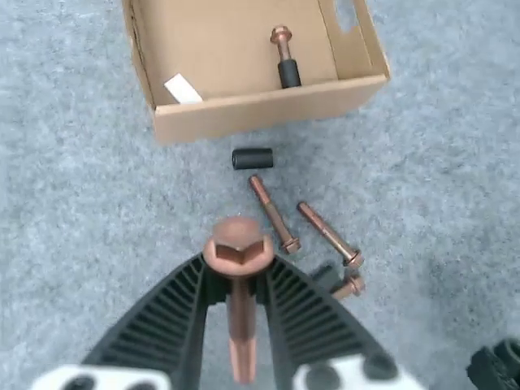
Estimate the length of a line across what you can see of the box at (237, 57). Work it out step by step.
True span ~ 19.8 cm
Edge pixels: (137, 73), (376, 35)
Apparent span = sqrt((376 - 137)**2 + (73 - 35)**2) = 242 px
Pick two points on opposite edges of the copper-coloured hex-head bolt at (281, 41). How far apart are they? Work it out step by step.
True span ~ 3.2 cm
Edge pixels: (281, 25), (281, 60)
Apparent span = 60 - 25 = 35 px
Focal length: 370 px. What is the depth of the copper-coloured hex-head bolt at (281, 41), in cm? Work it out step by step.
Depth = focal length * true span / apparent span = 370 * 3.2 / 35 = 33.8 cm
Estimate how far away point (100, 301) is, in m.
0.285
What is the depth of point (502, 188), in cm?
38.5
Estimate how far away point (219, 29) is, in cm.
35.1
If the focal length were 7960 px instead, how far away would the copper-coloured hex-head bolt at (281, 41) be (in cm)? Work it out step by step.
Depth = focal length * true span / apparent span = 7960 * 3.2 / 35 = 727.8 cm
